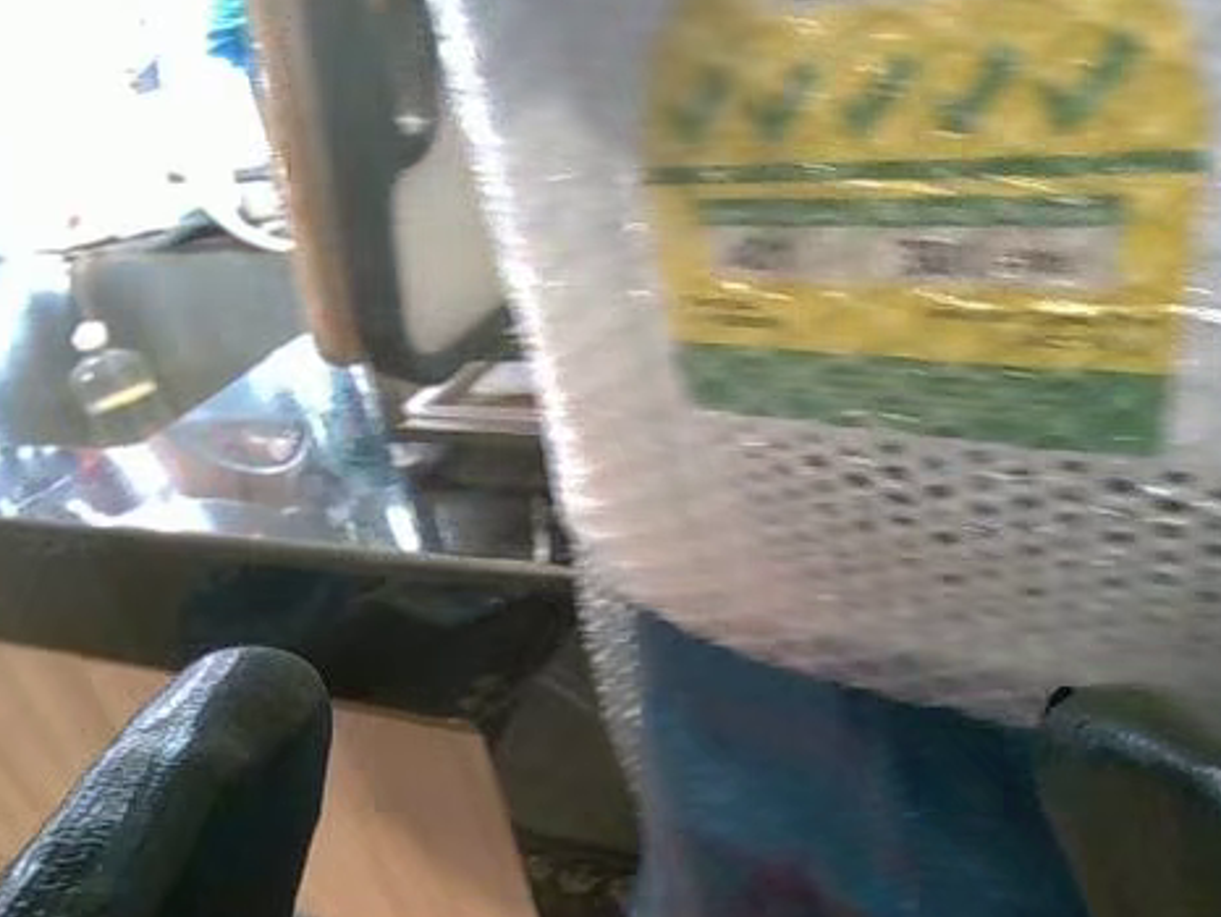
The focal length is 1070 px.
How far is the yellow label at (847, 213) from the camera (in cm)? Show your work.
Real size ≈ 7.7 cm
Edge pixels: (653, 213), (1193, 213)
Apparent size = 1193 - 653 = 540 px
Depth = focal length × real size / apparent size = 1070 × 7.7 / 540 = 15.3 cm
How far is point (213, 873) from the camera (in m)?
0.071
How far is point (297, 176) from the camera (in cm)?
37.6
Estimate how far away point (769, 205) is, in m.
0.161
